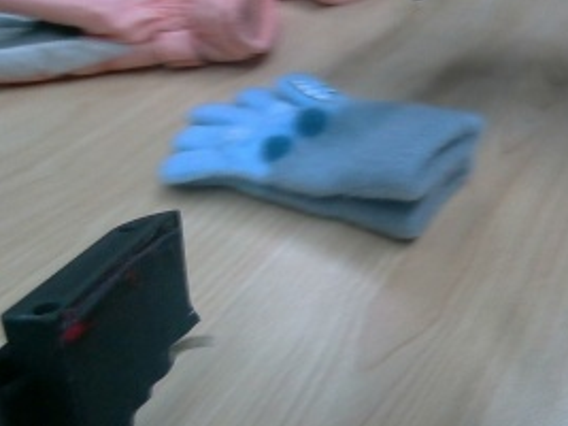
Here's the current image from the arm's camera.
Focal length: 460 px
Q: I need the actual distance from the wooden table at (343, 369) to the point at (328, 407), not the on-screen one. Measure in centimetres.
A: Approximately 1.3 centimetres
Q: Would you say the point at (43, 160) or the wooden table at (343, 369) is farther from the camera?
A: The point at (43, 160)
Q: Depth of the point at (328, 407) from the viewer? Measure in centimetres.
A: Approximately 13.2 centimetres
